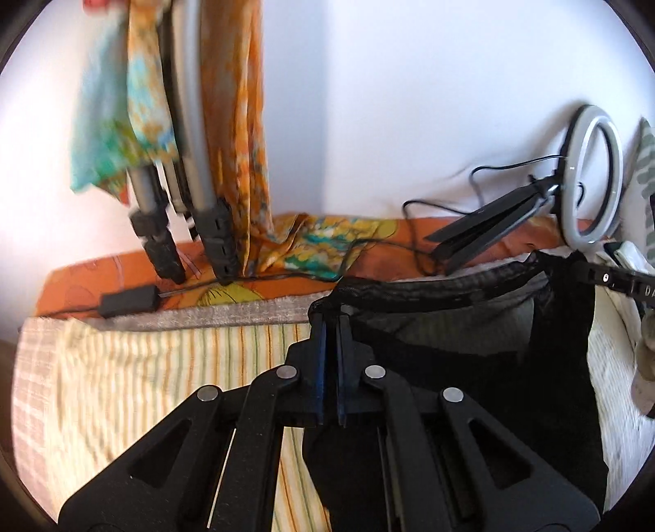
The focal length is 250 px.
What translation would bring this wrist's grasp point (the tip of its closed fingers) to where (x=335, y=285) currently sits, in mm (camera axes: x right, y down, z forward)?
(5, -16, 56)

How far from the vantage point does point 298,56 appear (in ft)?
0.403

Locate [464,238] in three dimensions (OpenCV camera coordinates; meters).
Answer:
(0.125, -0.020, 0.208)

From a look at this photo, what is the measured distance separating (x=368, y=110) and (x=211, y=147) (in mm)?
115

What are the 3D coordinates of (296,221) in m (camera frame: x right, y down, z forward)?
(-0.028, -0.033, 0.215)

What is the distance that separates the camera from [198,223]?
0.137m

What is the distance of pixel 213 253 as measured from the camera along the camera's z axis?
0.510ft

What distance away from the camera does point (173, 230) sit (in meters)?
0.200

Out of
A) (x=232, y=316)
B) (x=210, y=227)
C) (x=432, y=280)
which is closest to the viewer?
(x=210, y=227)

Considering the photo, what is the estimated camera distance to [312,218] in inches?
8.71

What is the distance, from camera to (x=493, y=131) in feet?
0.610

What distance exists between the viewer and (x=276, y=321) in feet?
0.536

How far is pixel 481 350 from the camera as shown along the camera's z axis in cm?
14.9

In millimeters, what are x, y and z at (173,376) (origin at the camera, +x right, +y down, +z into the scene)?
(-98, 74, 125)

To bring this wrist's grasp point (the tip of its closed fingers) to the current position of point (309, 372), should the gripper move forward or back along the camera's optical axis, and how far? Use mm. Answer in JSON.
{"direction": "back", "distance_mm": 51}

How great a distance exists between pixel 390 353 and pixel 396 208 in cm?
14.4

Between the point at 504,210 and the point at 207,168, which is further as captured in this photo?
the point at 504,210

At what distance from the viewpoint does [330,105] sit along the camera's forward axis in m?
0.154

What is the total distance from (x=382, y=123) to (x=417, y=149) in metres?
0.043

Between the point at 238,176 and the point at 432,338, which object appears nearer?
the point at 238,176

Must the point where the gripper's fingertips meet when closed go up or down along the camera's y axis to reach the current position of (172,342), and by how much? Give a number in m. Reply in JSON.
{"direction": "down", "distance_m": 0.021}

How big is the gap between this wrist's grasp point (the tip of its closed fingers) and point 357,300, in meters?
0.044

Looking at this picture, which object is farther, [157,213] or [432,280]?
[432,280]

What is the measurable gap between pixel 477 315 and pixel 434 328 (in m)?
0.041

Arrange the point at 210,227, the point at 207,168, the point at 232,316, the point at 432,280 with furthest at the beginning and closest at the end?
the point at 432,280 > the point at 232,316 > the point at 210,227 > the point at 207,168

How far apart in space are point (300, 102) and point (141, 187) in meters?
0.116

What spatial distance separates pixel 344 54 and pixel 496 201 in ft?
0.655
